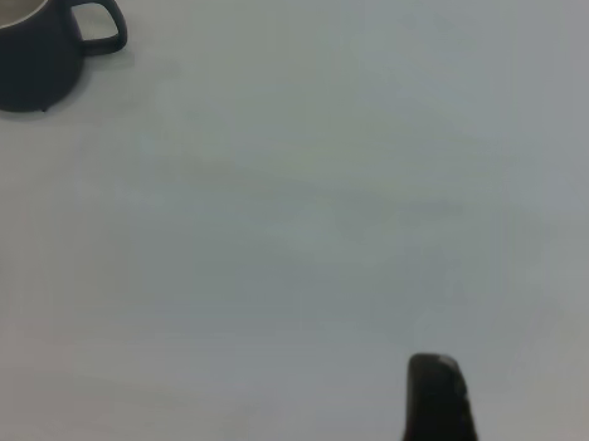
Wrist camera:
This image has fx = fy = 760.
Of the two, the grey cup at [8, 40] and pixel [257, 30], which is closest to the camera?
grey cup at [8, 40]
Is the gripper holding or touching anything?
No, it doesn't appear to be holding or touching anything in view.
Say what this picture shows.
It shows a mostly bare, pale surface with part of a dark mug in the top left corner and a black gripper tip at the bottom edge.
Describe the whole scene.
The view looks down on a plain, whitish-grey surface that is almost empty. A dark mug with a lighter inside is partly cut off at the top left, its handle pointing right. A blurry black fingertip, likely the gripper's, pokes in from the bottom towards the right.
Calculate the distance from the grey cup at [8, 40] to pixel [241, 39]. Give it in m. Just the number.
0.179
